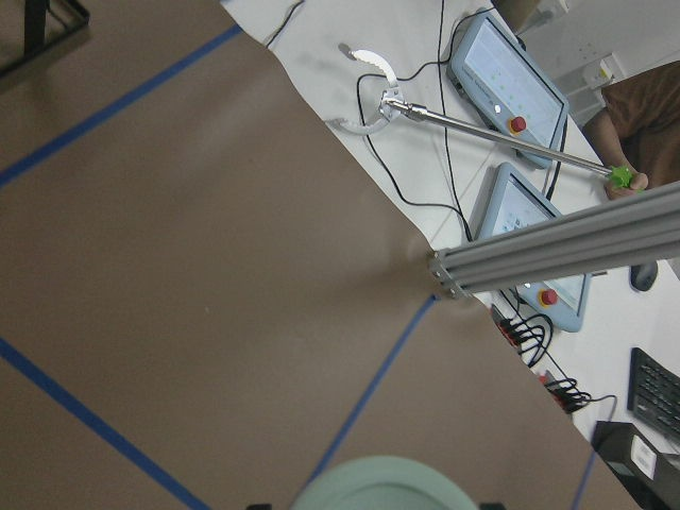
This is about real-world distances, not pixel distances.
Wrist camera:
- d(point x=347, y=445, point x=421, y=451): 10.3 centimeters
- farthest of point x=149, y=329 and point x=247, y=121: Point x=247, y=121
- point x=593, y=319 z distance from camera: 100.1 centimeters
- point x=347, y=445 camera depth: 52.2 centimeters
- point x=149, y=329 to point x=468, y=264 straight line: 36.4 centimeters
- measured depth of point x=468, y=264: 59.4 centimeters
